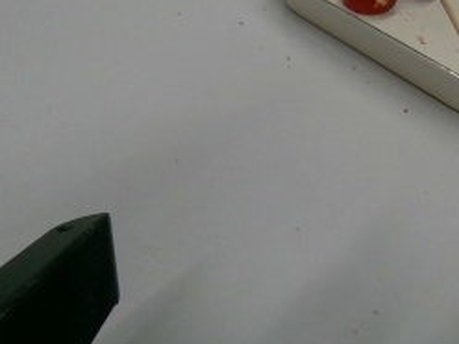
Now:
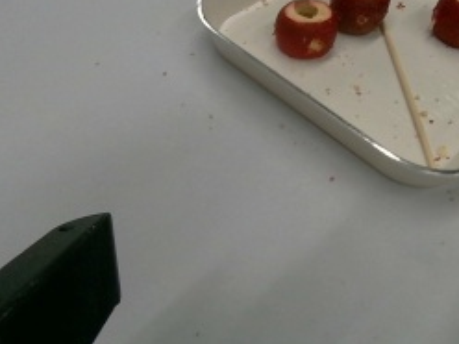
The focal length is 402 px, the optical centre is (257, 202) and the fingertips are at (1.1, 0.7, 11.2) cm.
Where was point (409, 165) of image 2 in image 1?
out of view
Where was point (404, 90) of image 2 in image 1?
out of view
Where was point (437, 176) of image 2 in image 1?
out of view
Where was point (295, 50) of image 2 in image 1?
[361, 5]
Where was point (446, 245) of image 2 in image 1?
out of view
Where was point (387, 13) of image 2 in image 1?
out of view
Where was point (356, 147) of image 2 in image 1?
[428, 81]
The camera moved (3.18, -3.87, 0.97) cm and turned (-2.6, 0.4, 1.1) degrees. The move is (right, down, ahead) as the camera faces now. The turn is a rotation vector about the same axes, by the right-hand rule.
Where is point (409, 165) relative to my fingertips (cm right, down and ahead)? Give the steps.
In image 1: out of view, so can't triangulate
Depth by eye ≈ 14.2 cm
Right of the camera = (x − centre x) × depth ÷ focal length = (409 − 257) × 14.2 ÷ 402 = 5.4 cm
Down from the camera = (y − centre y) × depth ÷ focal length = (165 − 202) × 14.2 ÷ 402 = -1.3 cm
Offset = (right, down, depth) − fingertips = (5.4, -1.3, 14.2) − (1.1, 0.7, 11.2) = (4.3, -2.0, 3.0) cm
Between the fingers? no
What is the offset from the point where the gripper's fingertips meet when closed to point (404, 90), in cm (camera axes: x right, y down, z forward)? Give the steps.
In image 1: out of view, so can't triangulate
Depth by eye ≈ 18.3 cm
Right of the camera = (x − centre x) × depth ÷ focal length = (404 − 257) × 18.3 ÷ 402 = 6.7 cm
Down from the camera = (y − centre y) × depth ÷ focal length = (90 − 202) × 18.3 ÷ 402 = -5.1 cm
Offset = (right, down, depth) − fingertips = (6.7, -5.1, 18.3) − (1.1, 0.7, 11.2) = (5.6, -5.8, 7.1) cm
Between the fingers? no
